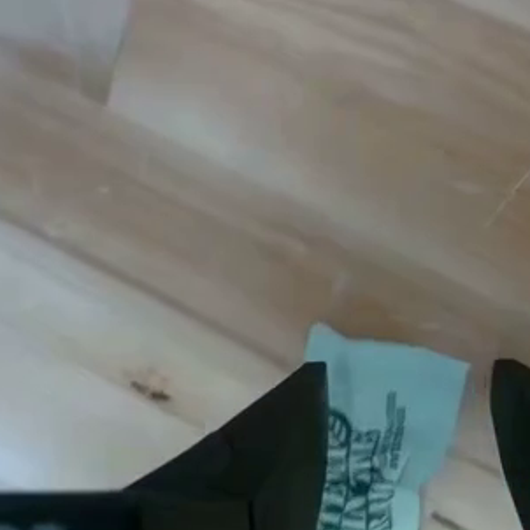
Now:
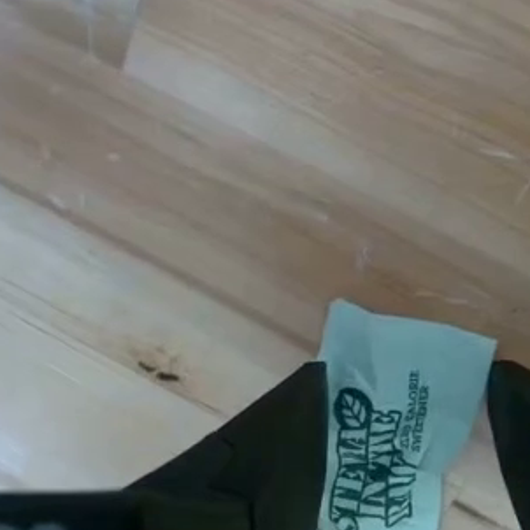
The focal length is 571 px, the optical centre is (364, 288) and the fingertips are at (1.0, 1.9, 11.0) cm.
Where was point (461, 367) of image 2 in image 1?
[436, 388]
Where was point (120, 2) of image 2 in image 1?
[101, 42]
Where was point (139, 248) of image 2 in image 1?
[130, 276]
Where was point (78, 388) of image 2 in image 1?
[72, 405]
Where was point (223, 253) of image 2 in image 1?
[209, 281]
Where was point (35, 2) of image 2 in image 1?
[20, 41]
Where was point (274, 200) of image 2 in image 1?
[255, 231]
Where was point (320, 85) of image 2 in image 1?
[296, 122]
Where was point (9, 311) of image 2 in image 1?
[7, 334]
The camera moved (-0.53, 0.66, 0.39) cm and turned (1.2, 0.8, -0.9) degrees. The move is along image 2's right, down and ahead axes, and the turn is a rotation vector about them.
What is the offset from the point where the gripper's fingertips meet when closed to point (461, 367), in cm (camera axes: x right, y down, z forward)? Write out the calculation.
In image 1: (436, 388)
Lens distortion: small
With the camera's turn undone = (436, 388) rotated by (-1.2, -0.8, 0.9) degrees = (427, 401)
Disparity in x = 427 − 461 = -34 px
Pixels from centre = 427 − 364 = 63 px
Depth = (focal length × move right − pixels from centre × move ahead) ÷ disparity = (571 × (-0.53) − 63 × 0.39) ÷ (-34) = (-302.63 − 24.57) ÷ (-34) = -327.2 ÷ (-34) = 9.6 cm
Right of the camera = (x − centre x) × depth ÷ focal length = (461 − 364) × 9.6 ÷ 571 = 1.6 cm
Down from the camera = (y − centre y) × depth ÷ focal length = (367 − 288) × 9.6 ÷ 571 = 1.3 cm
Offset = (right, down, depth) − fingertips = (1.6, 1.3, 9.6) − (1.0, 1.9, 11.0) = (0.6, -0.6, -1.4) cm
Between the fingers? yes
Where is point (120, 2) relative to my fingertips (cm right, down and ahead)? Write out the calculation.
In image 1: (101, 42)
Lens distortion: small
With the camera's turn undone = (101, 42) rotated by (-1.2, -0.8, 0.9) degrees = (97, 50)
Disparity in y = 50 − 2 = 48 px
Pixels from centre = 50 − 288 = -238 px
Depth = (focal length × move down − pixels from centre × move ahead) ÷ disparity = (571 × 0.66 − (-238) × 0.39) ÷ 48 = (376.86 − (-92.82)) ÷ 48 = 469.68 ÷ 48 = 9.8 cm
Right of the camera = (x − centre x) × depth ÷ focal length = (120 − 364) × 9.8 ÷ 571 = -4.2 cm
Down from the camera = (y − centre y) × depth ÷ focal length = (2 − 288) × 9.8 ÷ 571 = -4.9 cm
Offset = (right, down, depth) − fingertips = (-4.2, -4.9, 9.8) − (1.0, 1.9, 11.0) = (-5.2, -6.8, -1.2) cm
Between the fingers? no
